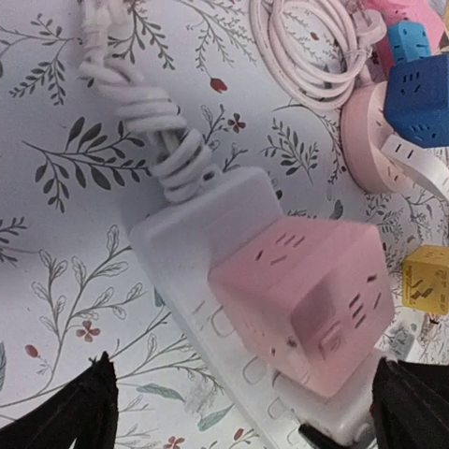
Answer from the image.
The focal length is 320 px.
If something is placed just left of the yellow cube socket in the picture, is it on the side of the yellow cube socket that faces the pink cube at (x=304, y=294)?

Yes

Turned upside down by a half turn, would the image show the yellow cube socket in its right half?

No

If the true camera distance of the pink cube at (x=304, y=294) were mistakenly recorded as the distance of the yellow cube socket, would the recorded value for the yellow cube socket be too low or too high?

Too low

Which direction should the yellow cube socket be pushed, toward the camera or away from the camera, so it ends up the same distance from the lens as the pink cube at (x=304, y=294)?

Toward the camera

